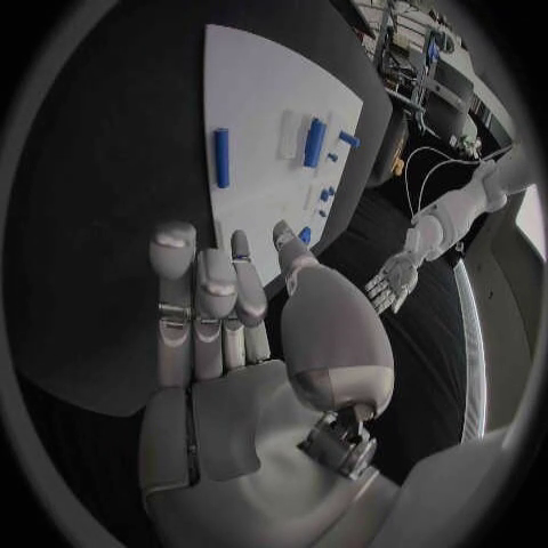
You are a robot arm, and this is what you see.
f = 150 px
Operator: how far away is the spot at pixel (x=220, y=158) from the camera in this shot
In centimetres, please.
Robot: 12.7
Operator: how far away is the spot at pixel (x=135, y=270) from the camera in this shot
In centimetres, please.
Robot: 13.6
Operator: how far away is the spot at pixel (x=258, y=106) from the camera in this shot
In centimetres, please.
Robot: 13.1
